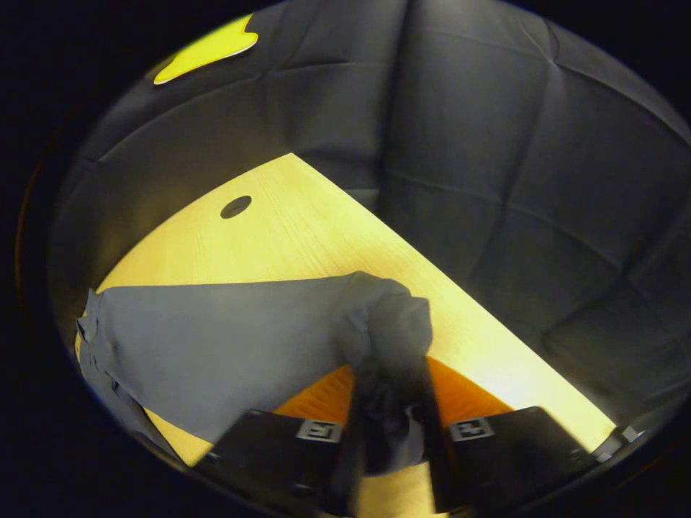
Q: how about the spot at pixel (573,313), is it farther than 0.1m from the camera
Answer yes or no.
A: yes
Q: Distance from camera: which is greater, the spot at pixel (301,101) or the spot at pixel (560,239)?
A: the spot at pixel (301,101)
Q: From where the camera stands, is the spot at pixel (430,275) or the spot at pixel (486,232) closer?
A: the spot at pixel (430,275)
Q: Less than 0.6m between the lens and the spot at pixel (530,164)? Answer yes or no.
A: yes
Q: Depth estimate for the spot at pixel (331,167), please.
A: approx. 0.535m
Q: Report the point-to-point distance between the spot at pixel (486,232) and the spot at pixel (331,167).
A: approx. 0.403m
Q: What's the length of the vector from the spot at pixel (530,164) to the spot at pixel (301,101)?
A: approx. 0.456m
